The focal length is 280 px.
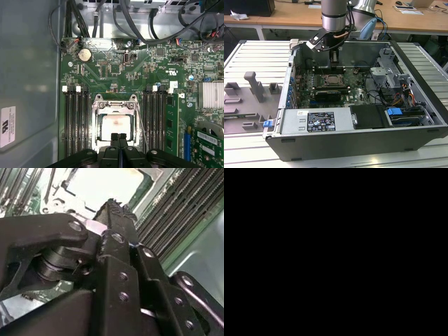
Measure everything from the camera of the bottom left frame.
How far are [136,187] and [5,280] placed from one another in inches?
5.94

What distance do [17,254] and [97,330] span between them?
0.119ft

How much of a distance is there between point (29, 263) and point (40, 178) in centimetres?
12.4

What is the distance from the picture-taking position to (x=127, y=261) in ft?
0.366

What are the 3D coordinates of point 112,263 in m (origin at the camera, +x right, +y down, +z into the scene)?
(0.000, 0.004, 0.097)

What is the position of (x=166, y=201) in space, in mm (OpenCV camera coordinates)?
(42, -39, 217)

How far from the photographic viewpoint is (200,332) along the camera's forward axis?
0.087 metres

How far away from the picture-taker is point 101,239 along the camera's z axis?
0.120 metres

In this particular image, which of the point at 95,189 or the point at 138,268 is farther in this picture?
the point at 95,189

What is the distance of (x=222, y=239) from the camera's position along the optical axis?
21.5 cm

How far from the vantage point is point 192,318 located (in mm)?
91

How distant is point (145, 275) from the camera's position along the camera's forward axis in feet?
0.362

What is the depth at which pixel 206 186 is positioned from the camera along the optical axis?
0.687 feet

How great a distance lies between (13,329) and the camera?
64mm

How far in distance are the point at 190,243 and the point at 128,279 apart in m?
0.159

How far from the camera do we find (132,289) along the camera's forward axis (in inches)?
3.54

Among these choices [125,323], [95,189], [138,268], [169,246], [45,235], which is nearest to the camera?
[125,323]

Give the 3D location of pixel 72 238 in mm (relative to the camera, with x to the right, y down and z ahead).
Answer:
(-15, -5, 105)

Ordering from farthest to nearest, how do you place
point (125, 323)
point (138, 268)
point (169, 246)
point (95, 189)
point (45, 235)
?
point (169, 246)
point (95, 189)
point (138, 268)
point (45, 235)
point (125, 323)

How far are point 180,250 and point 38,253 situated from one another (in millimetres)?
163

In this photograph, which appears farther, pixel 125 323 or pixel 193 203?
pixel 193 203

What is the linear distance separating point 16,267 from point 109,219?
0.200 feet

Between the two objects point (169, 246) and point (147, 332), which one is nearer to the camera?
point (147, 332)
